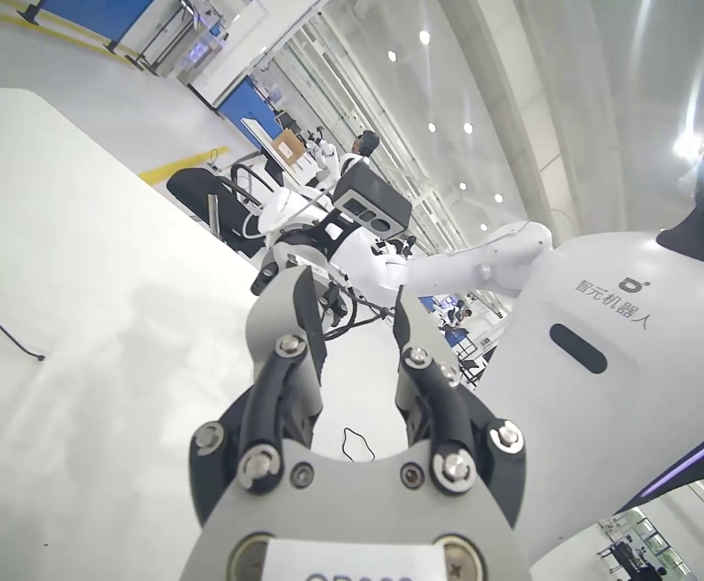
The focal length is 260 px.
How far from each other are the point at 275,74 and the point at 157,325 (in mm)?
6316

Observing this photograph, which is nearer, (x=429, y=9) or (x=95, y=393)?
(x=95, y=393)

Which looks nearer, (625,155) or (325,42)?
(625,155)

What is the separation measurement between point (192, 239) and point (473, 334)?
18.018 ft

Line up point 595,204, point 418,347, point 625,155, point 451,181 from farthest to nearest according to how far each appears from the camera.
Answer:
point 451,181
point 595,204
point 625,155
point 418,347

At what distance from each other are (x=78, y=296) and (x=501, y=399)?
546 millimetres

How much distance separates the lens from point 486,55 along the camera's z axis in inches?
132.30

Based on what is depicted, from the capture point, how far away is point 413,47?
13.281ft

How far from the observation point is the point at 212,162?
3182 millimetres

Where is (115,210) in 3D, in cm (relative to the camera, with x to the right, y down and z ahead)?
(-42.0, -13.9, 43.2)

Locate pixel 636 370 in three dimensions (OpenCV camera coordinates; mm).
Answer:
(254, 73, 221)

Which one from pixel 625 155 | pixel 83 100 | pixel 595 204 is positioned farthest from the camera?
pixel 595 204

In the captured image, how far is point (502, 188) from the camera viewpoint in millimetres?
4976

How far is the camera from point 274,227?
0.30m

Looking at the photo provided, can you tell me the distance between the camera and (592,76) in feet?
8.31

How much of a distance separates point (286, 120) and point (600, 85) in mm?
4067

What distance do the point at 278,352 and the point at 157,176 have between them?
2.64 meters

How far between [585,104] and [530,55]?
91.0 centimetres

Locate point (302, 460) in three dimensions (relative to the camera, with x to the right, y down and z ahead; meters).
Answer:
(-0.013, 0.041, 0.062)

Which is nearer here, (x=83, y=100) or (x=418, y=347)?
(x=418, y=347)

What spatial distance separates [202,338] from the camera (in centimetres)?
40.0

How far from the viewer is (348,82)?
495.5cm

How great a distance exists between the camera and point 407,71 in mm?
4491
